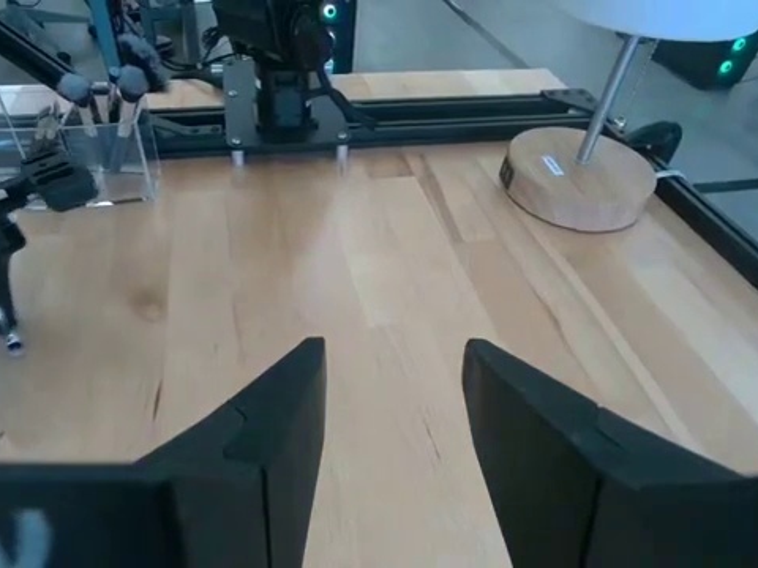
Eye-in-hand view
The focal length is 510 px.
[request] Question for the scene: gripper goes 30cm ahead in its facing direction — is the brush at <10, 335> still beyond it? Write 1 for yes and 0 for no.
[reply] 0
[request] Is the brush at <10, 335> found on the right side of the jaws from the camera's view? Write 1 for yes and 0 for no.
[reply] 0
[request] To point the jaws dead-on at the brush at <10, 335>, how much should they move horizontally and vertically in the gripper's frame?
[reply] left 24.0cm / down 9.9cm
